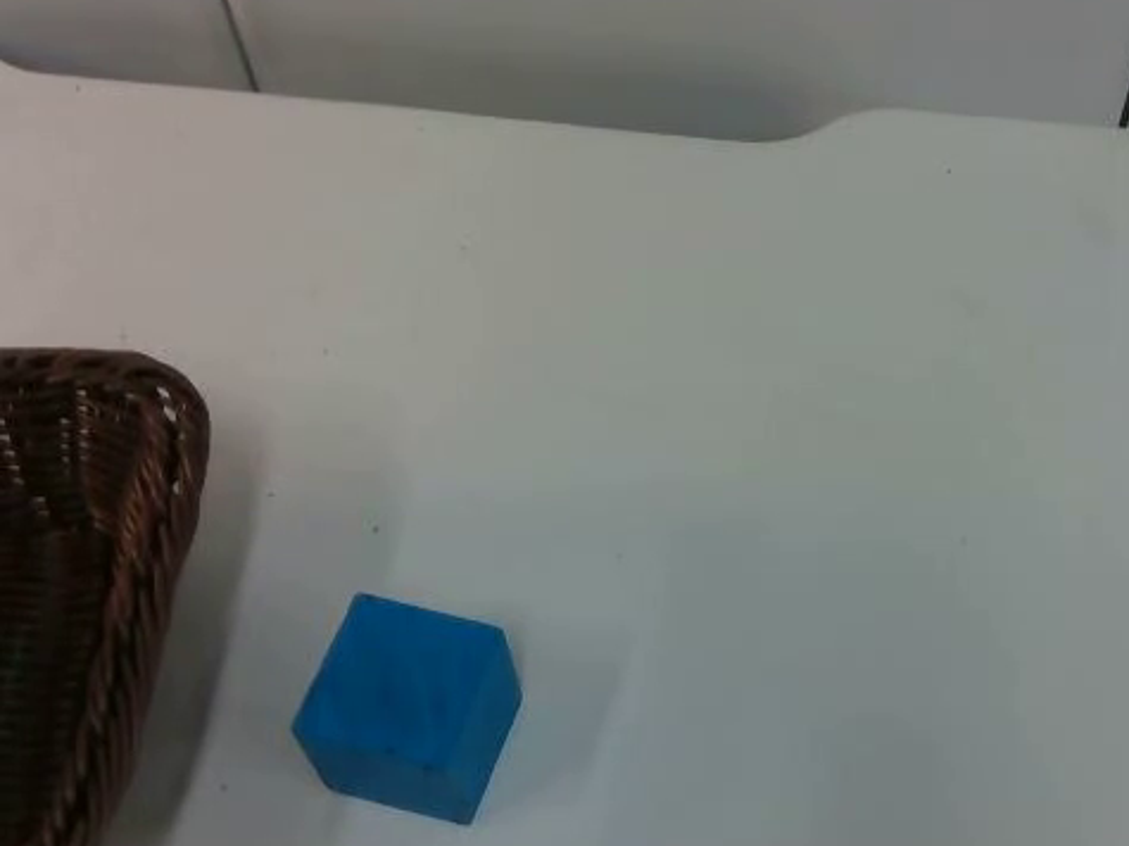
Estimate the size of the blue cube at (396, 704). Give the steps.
Real size: about 6.4 cm
Opposite edges: (313, 682), (506, 733)
Size in the image = sqrt((506 - 313)^2 + (733 - 682)^2) = 200 px
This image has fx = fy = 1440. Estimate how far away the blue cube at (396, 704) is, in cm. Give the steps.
Depth = focal length * real size / size in the image = 1440 * 6.4 / 200 = 46.1 cm
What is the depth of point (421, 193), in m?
0.612
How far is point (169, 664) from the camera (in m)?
0.493
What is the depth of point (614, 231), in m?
0.603
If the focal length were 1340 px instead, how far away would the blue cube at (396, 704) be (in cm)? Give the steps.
Depth = focal length * real size / size in the image = 1340 * 6.4 / 200 = 42.9 cm
